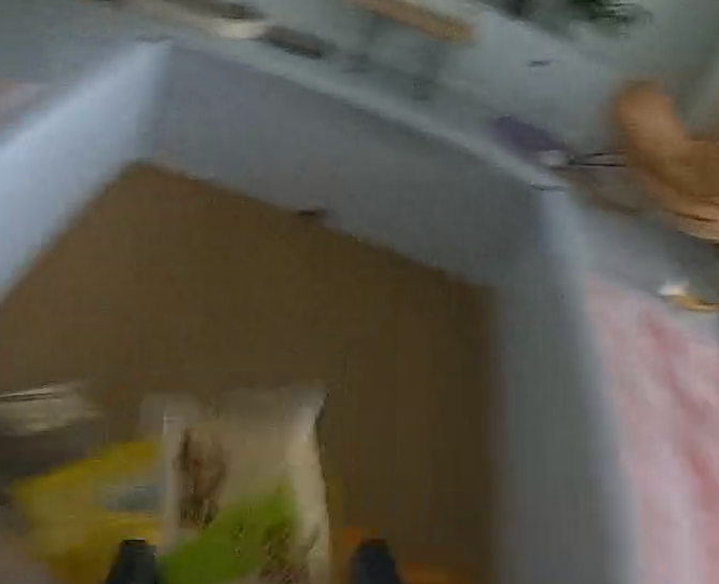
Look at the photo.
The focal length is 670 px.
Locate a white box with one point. (337, 122)
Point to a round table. can't see any round table
